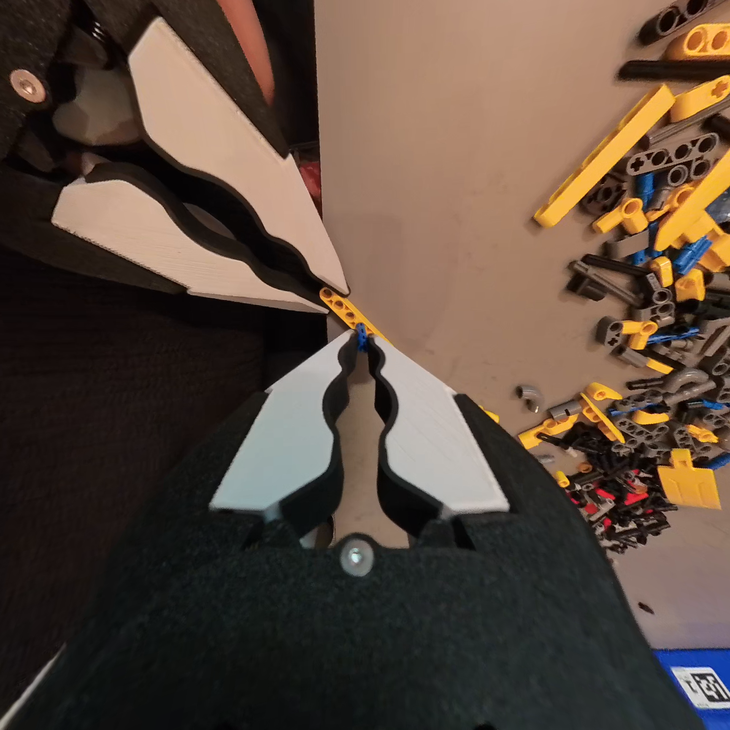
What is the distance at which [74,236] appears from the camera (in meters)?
0.097

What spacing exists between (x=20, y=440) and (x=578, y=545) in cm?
18.2

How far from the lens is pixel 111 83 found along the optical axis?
3.63 inches

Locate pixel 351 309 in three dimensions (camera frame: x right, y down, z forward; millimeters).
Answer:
(-7, -28, 155)

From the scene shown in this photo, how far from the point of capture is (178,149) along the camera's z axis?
0.299 feet

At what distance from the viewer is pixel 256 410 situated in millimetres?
89

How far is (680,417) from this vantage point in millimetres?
185

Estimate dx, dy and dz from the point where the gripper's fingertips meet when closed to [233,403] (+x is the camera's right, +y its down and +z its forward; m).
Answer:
(-0.081, 0.038, 0.035)

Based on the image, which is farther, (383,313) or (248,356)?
(248,356)

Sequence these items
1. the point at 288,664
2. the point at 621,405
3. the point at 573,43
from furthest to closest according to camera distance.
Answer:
the point at 621,405 > the point at 573,43 > the point at 288,664

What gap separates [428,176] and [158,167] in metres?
0.110

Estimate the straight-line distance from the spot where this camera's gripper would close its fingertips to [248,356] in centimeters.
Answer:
7.9

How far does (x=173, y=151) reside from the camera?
0.091 meters

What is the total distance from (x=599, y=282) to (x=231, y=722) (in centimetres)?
18.9

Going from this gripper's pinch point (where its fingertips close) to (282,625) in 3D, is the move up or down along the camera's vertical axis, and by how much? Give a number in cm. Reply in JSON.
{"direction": "down", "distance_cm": 5.2}

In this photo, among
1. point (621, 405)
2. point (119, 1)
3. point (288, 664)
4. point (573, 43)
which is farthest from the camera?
point (621, 405)

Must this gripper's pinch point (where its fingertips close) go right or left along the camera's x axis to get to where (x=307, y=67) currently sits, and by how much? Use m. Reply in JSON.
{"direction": "left", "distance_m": 0.023}

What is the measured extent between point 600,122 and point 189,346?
206 millimetres

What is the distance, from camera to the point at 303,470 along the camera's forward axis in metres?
0.072

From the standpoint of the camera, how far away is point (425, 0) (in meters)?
0.107

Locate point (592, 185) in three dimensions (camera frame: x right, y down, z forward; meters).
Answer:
(0.094, -0.074, 0.126)

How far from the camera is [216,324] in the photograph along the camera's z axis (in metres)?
0.166

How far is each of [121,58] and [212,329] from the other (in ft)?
0.348

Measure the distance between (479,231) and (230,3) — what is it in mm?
117

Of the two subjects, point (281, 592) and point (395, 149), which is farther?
point (395, 149)

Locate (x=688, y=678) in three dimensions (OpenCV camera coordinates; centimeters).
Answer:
(34.0, 32.9, 32.2)
